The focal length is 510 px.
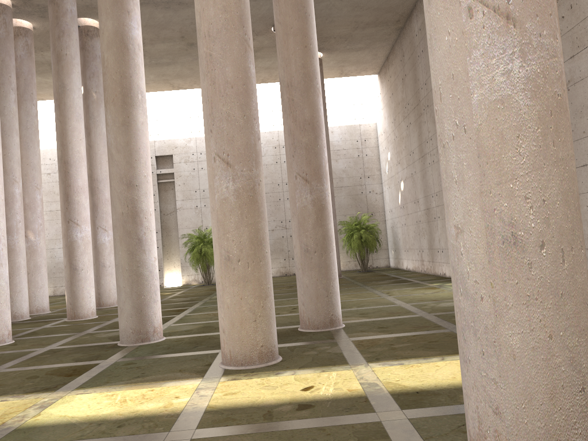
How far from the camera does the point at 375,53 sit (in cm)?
2439

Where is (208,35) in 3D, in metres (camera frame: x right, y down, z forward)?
(-1.18, -2.57, 7.07)

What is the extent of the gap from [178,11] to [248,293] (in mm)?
15029

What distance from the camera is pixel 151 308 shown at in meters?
9.60

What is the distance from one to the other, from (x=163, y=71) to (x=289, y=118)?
666 inches

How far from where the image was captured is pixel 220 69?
276 inches

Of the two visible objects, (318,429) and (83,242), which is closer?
(318,429)

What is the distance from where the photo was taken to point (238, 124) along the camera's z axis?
22.9 feet

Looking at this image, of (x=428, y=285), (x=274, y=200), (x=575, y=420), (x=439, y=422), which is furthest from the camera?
(x=274, y=200)

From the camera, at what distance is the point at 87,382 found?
22.1ft

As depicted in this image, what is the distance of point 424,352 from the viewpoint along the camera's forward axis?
269 inches

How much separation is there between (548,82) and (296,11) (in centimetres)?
746

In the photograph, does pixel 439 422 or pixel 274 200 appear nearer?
pixel 439 422

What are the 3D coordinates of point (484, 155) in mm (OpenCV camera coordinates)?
(1116, -382, 2984)

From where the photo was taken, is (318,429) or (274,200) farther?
(274,200)

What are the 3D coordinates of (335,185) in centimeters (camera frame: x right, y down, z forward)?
(232, -199, 2876)

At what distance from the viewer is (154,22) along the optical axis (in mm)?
19272

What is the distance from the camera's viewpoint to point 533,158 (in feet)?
9.51

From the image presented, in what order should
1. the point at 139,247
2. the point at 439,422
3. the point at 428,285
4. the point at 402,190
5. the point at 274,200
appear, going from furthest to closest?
the point at 274,200 → the point at 402,190 → the point at 428,285 → the point at 139,247 → the point at 439,422

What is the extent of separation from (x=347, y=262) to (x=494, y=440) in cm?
2563

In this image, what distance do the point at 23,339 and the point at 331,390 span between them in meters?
8.97

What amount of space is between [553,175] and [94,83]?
18.5 meters

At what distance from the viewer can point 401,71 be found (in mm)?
22652
